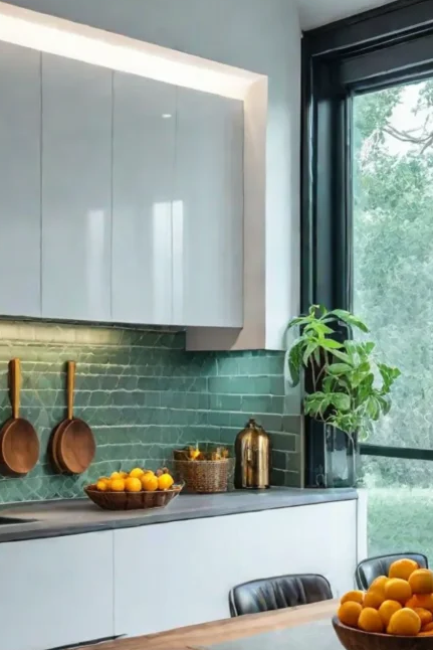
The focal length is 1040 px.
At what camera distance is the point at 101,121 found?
384cm

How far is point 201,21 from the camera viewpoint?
4061 mm

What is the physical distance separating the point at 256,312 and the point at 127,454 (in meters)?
0.82

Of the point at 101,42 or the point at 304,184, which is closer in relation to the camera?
the point at 101,42

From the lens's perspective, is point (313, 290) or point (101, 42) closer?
point (101, 42)

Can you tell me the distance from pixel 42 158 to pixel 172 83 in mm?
864

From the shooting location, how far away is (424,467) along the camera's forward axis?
4248mm

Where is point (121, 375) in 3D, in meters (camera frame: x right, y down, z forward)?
(-0.40, 0.21, 4.39)

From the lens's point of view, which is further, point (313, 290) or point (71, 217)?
point (313, 290)

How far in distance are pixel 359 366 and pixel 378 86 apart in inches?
49.2

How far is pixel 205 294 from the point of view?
4201 millimetres

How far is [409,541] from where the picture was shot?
4.33 meters

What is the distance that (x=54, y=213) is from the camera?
368cm

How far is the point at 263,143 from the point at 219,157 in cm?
20

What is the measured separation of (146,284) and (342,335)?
106cm

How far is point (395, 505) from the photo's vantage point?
4.37 meters

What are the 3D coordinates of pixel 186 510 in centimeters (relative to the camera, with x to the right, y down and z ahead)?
(-11, 66, 371)

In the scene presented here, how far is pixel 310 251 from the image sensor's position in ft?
14.9

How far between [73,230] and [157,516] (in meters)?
1.06

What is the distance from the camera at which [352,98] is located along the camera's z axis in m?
4.63

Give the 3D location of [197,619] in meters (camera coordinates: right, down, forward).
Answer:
(-0.07, 1.04, 3.71)
